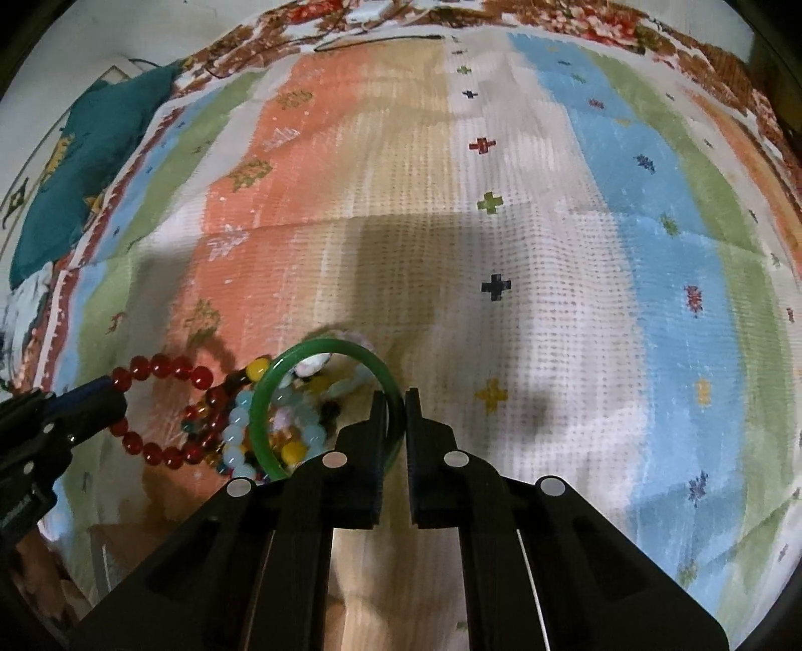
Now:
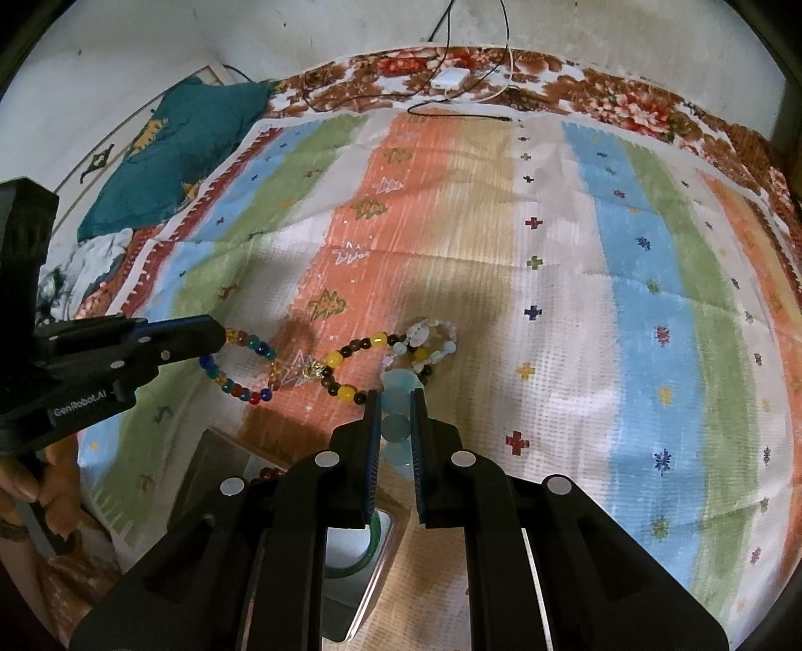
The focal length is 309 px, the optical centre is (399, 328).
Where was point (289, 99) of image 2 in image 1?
[194, 74]
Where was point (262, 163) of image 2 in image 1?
[158, 151]
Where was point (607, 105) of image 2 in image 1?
[561, 18]
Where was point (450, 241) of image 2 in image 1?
[357, 191]
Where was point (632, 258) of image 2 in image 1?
[636, 184]
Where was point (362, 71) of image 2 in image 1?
[271, 26]
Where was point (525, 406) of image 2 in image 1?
[495, 455]
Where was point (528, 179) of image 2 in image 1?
[469, 94]
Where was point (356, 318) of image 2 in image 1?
[232, 337]
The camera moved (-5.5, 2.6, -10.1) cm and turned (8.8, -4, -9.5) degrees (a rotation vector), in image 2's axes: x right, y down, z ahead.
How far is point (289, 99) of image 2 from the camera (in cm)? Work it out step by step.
In image 1: (194, 74)
Lens distortion: too large to triangulate
Depth ≈ 64.9 cm
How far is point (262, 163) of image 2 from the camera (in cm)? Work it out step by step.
In image 1: (158, 151)
Lens distortion: too large to triangulate
Depth ≈ 49.6 cm
